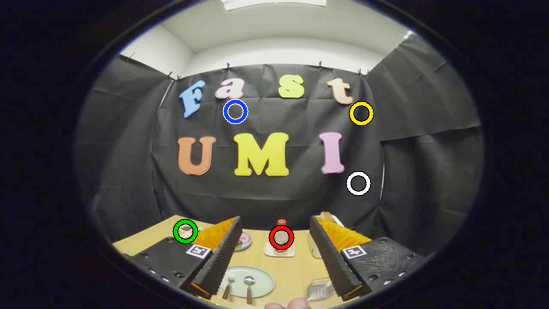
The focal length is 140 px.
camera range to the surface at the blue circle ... 87 cm
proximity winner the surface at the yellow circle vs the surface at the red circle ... the surface at the red circle
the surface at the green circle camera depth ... 52 cm
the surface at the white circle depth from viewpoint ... 80 cm
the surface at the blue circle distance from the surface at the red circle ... 89 cm
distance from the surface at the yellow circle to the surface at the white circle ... 57 cm
